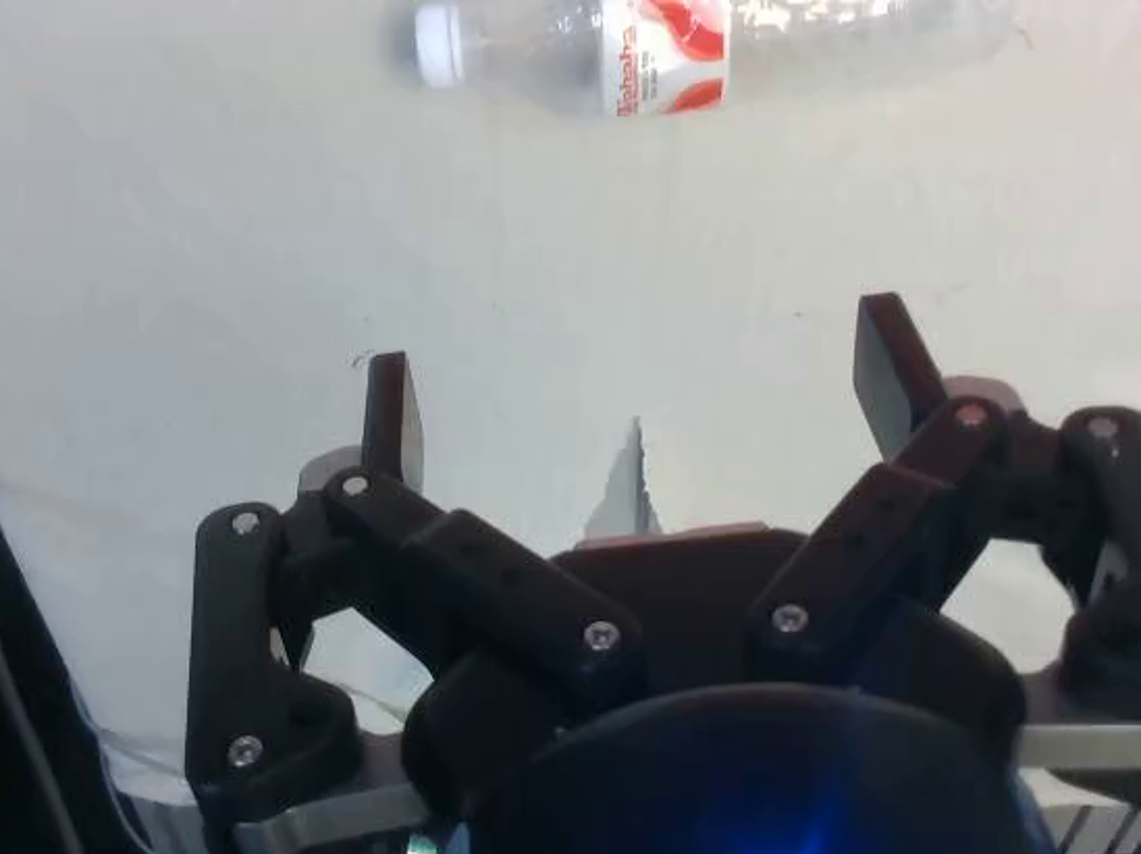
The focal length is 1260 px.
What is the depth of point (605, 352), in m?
0.66
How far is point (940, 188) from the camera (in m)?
0.59
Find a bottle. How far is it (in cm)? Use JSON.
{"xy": [732, 63], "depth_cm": 48.3}
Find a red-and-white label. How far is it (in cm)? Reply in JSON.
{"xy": [664, 46], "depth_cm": 47.8}
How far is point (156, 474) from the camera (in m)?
0.72
